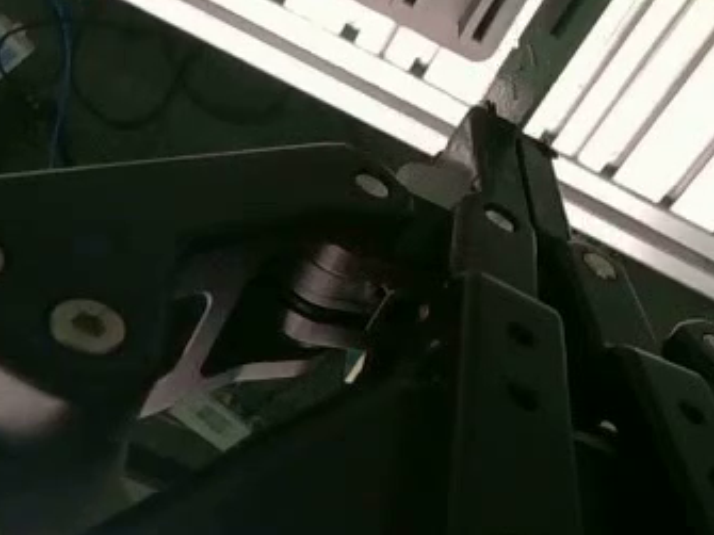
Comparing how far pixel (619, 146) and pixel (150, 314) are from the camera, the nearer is pixel (150, 314).
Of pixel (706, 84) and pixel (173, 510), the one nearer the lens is pixel (173, 510).
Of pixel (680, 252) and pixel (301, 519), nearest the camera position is pixel (301, 519).
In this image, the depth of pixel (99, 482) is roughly 7.7 centimetres.
